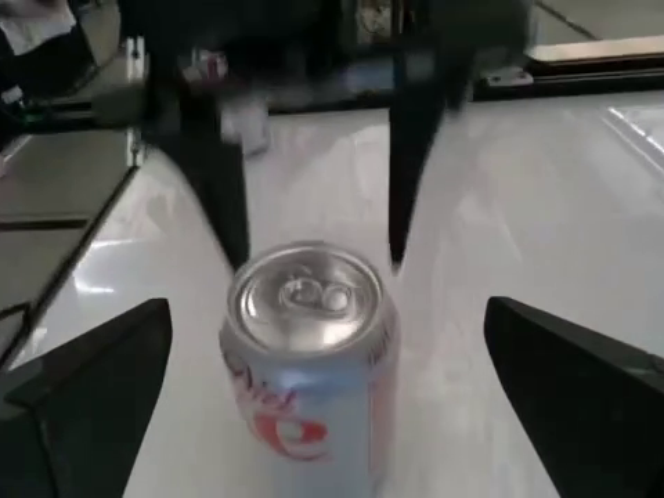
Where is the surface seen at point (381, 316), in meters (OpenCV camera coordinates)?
(0.014, 0.020, 0.136)

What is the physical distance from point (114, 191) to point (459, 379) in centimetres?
37.1

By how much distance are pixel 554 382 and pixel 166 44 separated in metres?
0.17

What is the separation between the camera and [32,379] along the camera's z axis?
0.06 metres

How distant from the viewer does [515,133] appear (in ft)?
1.58

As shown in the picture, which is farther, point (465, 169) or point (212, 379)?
point (465, 169)

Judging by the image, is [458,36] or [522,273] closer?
[458,36]

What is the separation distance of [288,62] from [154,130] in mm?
64

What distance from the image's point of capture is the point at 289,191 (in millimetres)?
421

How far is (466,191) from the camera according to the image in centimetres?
40.4

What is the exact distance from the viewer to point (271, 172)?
45.0 cm

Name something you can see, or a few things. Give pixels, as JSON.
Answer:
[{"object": "can", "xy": [313, 352]}]

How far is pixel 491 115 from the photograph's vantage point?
1.690 feet

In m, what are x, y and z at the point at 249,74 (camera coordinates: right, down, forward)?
(-0.035, -0.073, 0.187)

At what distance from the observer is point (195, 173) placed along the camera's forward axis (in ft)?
0.63

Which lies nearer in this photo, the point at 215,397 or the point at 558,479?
the point at 558,479

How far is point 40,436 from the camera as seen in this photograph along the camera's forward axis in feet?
0.19

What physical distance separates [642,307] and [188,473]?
285 mm
